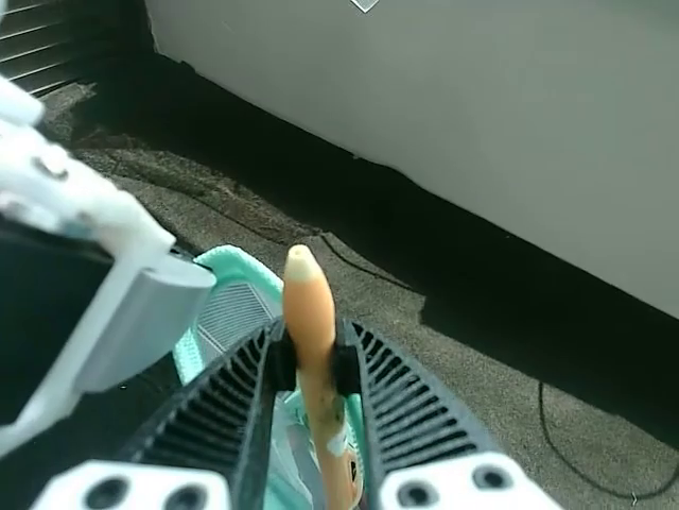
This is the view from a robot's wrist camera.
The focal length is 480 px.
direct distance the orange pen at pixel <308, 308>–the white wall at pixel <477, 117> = 13 inches.
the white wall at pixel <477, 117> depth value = 16 inches.
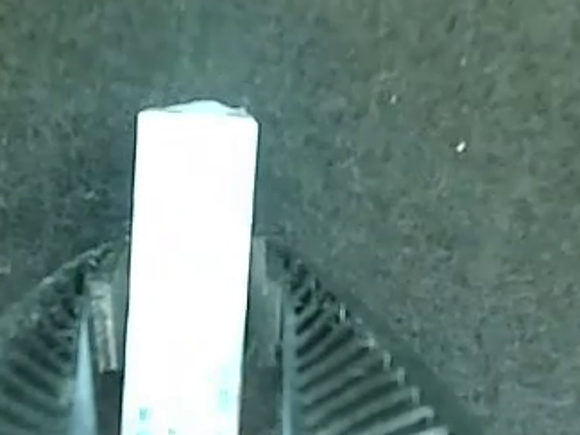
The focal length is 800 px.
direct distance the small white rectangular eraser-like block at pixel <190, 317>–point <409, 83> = 2 inches.
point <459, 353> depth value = 6 inches.
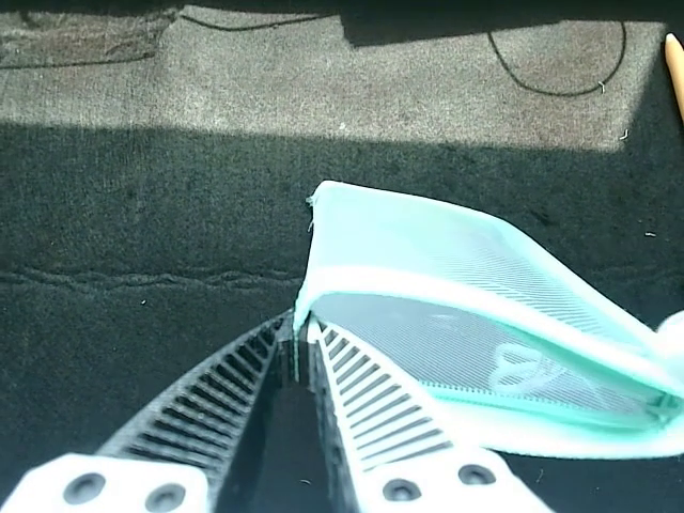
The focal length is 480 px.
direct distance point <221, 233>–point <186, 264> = 1 inch.
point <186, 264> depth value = 12 inches.
